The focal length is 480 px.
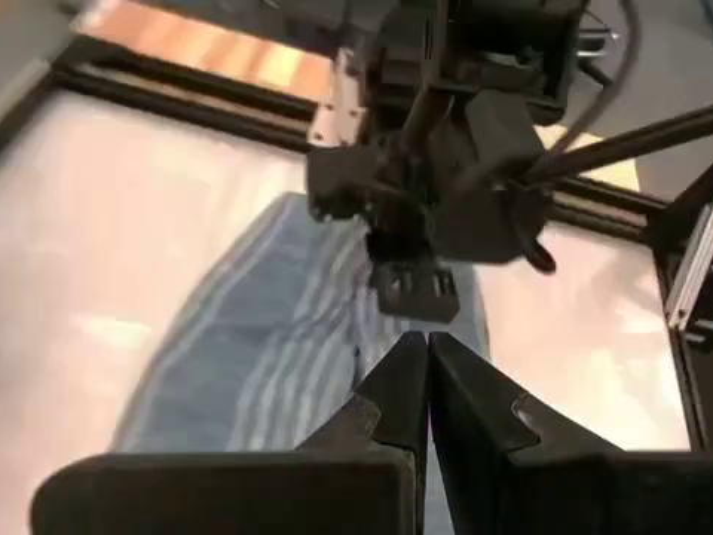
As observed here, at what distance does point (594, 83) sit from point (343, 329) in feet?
8.275

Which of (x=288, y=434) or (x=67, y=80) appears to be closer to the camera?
(x=288, y=434)

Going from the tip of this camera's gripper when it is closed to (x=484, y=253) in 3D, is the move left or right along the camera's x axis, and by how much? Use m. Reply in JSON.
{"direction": "right", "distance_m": 0.055}

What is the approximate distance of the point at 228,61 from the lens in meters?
0.613

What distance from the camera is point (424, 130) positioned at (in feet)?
0.922

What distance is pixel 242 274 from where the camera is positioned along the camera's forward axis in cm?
45.3

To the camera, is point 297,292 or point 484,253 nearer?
point 484,253

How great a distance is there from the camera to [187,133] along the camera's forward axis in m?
0.538

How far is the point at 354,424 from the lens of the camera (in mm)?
65

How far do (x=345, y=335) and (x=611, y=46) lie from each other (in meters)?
2.791

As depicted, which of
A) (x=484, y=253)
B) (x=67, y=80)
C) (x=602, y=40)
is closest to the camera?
(x=484, y=253)

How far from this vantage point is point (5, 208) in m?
0.445

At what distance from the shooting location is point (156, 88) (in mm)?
550

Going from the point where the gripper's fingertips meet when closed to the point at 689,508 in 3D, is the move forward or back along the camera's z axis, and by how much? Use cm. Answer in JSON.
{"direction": "back", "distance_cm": 7.5}

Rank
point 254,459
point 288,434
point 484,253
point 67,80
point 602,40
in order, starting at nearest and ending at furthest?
1. point 254,459
2. point 484,253
3. point 288,434
4. point 67,80
5. point 602,40

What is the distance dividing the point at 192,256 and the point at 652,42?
3206 millimetres

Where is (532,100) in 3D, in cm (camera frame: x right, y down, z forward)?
(9.4, -9.0, 25.3)

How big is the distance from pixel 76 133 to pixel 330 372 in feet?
1.187

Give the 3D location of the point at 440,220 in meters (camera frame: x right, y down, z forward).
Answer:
(0.043, -0.024, 0.247)

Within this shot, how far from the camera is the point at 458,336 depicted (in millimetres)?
449

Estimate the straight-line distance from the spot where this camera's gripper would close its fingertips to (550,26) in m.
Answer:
0.215

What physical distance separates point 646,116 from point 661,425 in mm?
2321

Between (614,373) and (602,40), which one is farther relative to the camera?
(602,40)

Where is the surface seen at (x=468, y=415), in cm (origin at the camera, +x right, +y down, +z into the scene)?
(1.7, 2.2, 7.0)

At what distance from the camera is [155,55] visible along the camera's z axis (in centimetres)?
59.0

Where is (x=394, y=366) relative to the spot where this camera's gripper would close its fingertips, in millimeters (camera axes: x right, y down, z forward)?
(-9, -3, -24)

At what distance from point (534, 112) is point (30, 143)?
48.0 cm
